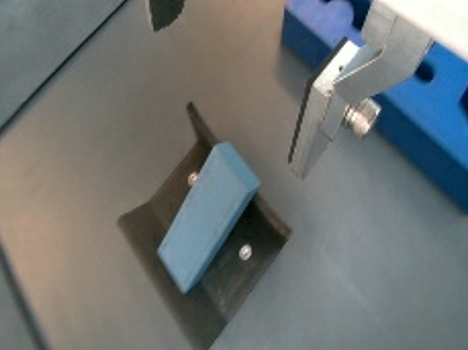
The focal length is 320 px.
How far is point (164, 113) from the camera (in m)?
0.36
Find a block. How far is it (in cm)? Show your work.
Location: (225, 187)
Edge pixels: (183, 203), (228, 231)
Span in the image = sqrt((228 - 183)^2 + (231 - 203)^2) = 53 px
Actual span ≈ 4.4 cm
Depth = focal length * actual span / span in the image = 320 * 4.4 / 53 = 26.6 cm
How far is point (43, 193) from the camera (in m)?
0.35
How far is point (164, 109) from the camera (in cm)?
36.6
